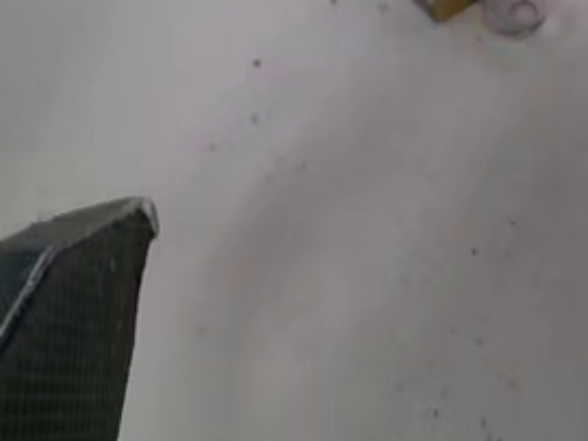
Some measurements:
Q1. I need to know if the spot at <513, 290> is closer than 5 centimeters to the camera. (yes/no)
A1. no

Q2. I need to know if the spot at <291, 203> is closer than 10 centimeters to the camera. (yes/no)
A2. no

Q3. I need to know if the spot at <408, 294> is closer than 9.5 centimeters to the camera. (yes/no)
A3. no

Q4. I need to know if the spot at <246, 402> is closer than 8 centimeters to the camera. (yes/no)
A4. no

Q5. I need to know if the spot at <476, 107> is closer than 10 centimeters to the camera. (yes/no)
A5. no

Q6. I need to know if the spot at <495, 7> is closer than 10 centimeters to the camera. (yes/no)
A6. no

